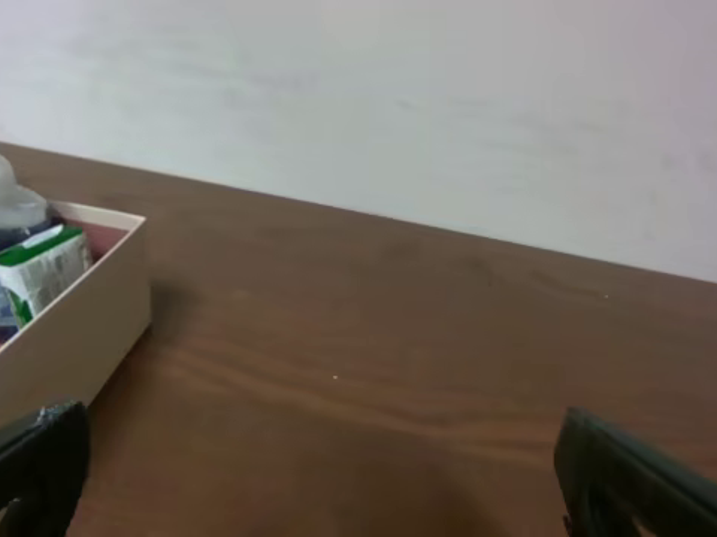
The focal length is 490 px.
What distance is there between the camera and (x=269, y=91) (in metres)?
0.555

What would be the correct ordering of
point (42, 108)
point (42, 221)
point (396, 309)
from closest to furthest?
point (42, 221)
point (396, 309)
point (42, 108)

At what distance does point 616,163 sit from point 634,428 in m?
0.307

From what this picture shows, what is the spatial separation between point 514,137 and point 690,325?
0.861 ft

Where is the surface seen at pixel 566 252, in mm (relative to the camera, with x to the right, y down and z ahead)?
(254, -19, 616)

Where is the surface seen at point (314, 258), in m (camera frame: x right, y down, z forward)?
(-0.046, -0.010, 0.499)

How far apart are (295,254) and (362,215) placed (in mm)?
145

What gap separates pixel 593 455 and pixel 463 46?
1.651 ft

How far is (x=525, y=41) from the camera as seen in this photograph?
49.9cm

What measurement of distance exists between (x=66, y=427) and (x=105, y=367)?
237 mm

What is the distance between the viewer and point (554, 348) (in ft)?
1.440

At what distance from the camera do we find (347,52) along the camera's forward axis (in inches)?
20.64

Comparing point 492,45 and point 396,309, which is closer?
point 396,309

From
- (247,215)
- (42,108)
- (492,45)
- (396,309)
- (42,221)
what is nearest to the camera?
(42,221)

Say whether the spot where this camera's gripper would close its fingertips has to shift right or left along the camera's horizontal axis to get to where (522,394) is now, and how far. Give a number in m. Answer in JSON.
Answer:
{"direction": "right", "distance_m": 0.131}

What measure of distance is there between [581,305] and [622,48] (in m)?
0.257

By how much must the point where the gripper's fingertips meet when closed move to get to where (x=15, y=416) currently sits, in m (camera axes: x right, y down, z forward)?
(-0.152, 0.036, 0.119)

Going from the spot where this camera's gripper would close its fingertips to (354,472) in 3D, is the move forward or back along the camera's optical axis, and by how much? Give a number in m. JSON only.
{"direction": "forward", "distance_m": 0.194}

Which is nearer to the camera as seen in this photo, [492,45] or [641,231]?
[492,45]

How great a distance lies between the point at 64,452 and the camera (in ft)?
0.279

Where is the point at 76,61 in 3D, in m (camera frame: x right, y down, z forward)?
(-0.347, -0.255, 0.564)

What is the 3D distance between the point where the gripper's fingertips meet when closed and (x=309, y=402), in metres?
0.243

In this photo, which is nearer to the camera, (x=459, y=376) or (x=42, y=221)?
(x=42, y=221)

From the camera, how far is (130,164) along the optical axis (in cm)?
62.5

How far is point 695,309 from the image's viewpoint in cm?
54.9

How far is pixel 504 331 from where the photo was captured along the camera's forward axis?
0.445 m

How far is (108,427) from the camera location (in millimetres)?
279
